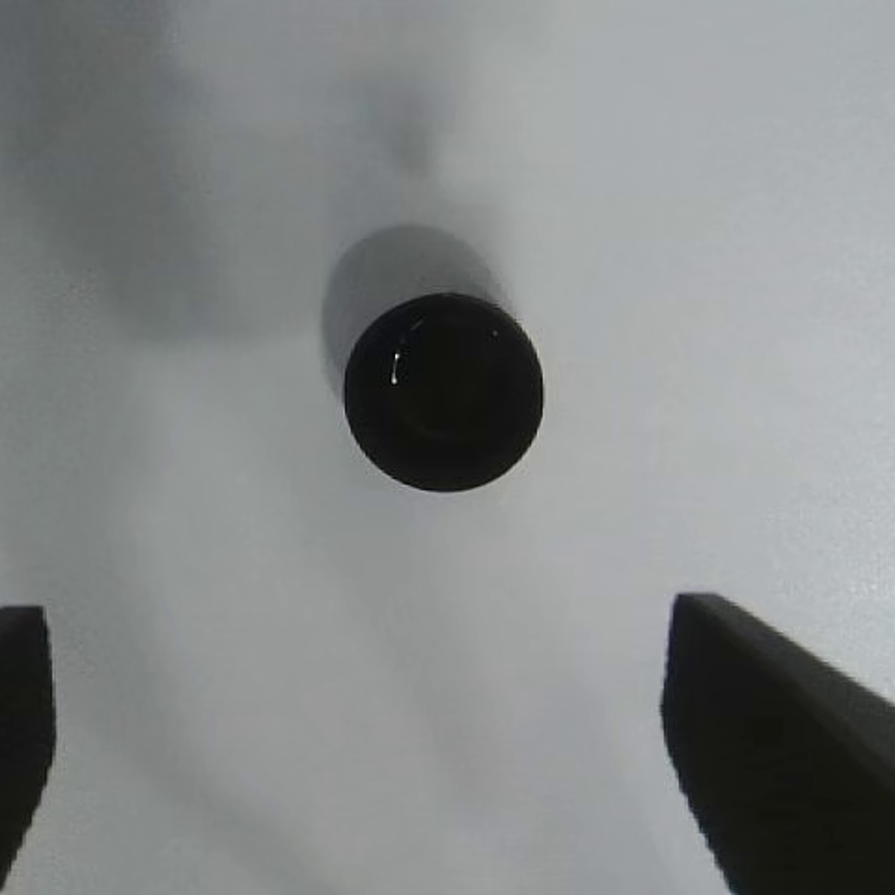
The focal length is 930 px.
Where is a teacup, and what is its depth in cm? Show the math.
Position in the image: (442, 390)
Edges: (344, 392), (543, 392)
Span in the image = 543 - 344 = 199 px
Physical span ≈ 4.9 cm
Distance from the camera = focal length × physical span / span in the image = 930 × 4.9 / 199 = 22.9 cm
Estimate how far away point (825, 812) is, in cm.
8.5
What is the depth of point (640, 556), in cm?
25.3
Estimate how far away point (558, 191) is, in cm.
23.6
